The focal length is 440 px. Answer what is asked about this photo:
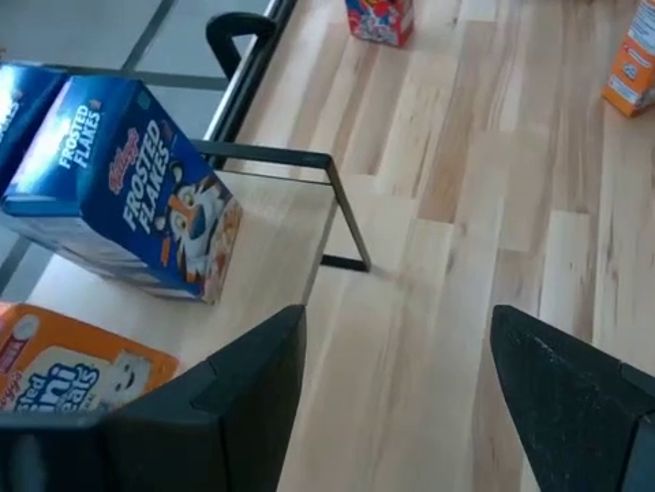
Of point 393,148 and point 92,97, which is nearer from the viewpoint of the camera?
point 92,97

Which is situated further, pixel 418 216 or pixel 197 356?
pixel 418 216

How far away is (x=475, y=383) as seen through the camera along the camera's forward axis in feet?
1.20

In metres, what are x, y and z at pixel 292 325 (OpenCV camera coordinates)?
(-0.007, 0.016, 0.092)

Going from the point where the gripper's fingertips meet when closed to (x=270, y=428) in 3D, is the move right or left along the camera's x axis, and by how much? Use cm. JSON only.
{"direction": "left", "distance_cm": 2.9}

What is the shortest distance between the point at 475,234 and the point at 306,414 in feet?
0.76

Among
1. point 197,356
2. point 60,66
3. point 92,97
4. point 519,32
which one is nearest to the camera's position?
point 92,97

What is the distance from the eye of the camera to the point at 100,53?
2210mm

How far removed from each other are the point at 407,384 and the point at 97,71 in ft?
7.56

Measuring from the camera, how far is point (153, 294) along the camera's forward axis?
28.8 cm

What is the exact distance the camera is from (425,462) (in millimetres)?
349

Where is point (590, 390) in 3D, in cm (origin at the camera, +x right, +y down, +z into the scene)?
(4.0, 2.2, 6.4)

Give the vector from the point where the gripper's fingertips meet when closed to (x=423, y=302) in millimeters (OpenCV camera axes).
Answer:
(71, 33, 298)

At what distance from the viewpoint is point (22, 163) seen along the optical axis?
199 mm

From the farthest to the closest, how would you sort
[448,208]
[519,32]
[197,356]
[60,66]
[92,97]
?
[60,66] → [519,32] → [448,208] → [197,356] → [92,97]

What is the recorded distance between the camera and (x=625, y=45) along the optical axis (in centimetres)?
39.1

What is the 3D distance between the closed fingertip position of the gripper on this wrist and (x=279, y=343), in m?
0.04

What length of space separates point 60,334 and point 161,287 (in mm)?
72

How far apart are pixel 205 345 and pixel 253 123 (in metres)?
0.35

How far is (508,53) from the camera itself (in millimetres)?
508

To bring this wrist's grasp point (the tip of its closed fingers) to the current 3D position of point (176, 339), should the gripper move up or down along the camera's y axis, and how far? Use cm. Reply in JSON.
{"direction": "down", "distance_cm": 3.8}

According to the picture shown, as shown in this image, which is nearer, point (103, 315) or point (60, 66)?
point (103, 315)

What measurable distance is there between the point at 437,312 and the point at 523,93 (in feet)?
0.89

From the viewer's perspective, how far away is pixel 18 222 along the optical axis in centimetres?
22.5

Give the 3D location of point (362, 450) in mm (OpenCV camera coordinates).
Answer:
(30, 170, 365)

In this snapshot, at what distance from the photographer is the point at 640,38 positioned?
0.37m

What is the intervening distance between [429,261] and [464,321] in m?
0.07
